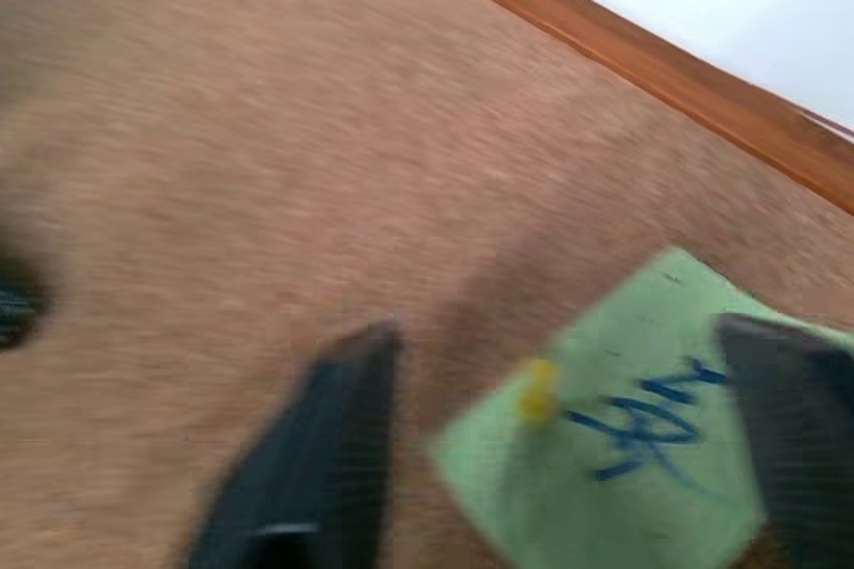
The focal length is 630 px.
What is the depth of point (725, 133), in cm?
15.4
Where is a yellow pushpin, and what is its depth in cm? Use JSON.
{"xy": [539, 387], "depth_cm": 12.0}
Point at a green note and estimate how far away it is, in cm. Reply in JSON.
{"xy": [666, 481], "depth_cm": 10.9}
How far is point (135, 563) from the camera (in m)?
0.107
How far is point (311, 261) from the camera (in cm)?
14.1
